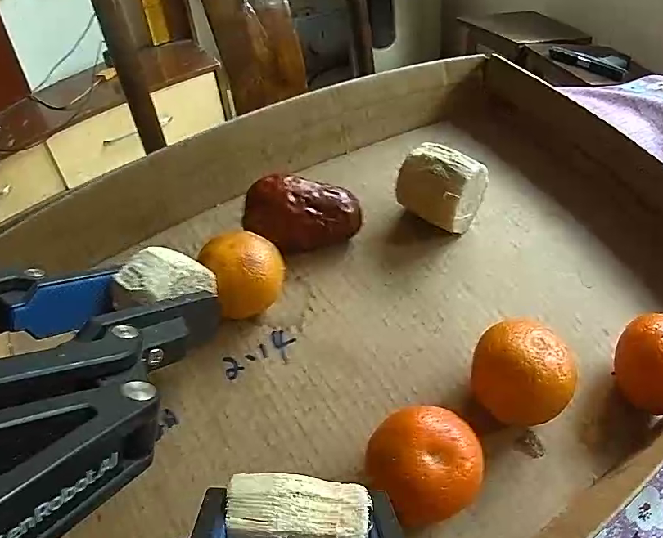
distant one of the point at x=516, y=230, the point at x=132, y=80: the point at x=132, y=80
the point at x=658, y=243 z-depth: 0.21 metres
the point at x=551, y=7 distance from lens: 1.39 metres
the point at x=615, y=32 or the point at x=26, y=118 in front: the point at x=615, y=32
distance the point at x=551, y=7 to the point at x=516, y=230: 1.60 metres
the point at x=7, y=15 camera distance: 1.38 metres
